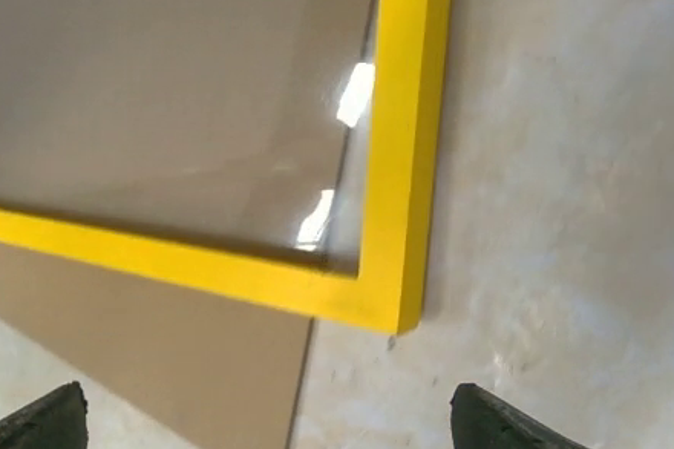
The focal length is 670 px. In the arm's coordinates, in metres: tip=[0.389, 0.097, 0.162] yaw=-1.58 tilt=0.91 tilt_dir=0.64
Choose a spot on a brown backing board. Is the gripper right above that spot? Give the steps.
Brown backing board: at (198, 354)
Where the gripper would land: (497, 305)
Error right in the picture ≈ -0.167 m
Error up in the picture ≈ -0.049 m
Picture right, in the arm's axes = (cos(yaw), sin(yaw)) = (cos(-1.58), sin(-1.58)) = (-0.009, -1.000)
Picture up, in the arm's axes = (-sin(yaw), cos(yaw)) = (1.000, -0.009)
Move = error right * picture right + error up * picture up = -0.167 * (-0.009, -1.000) + (-0.049) * (1.000, -0.009) = (-0.047, 0.167) m
Target = tip + move = (0.389, 0.097) + (-0.047, 0.167) = (0.342, 0.264) m
Length of the move = sqrt((-0.047)^2 + 0.167^2) = 0.173 m
Lined up (within 0.02 m)? 0.173 >= 0.02, so no
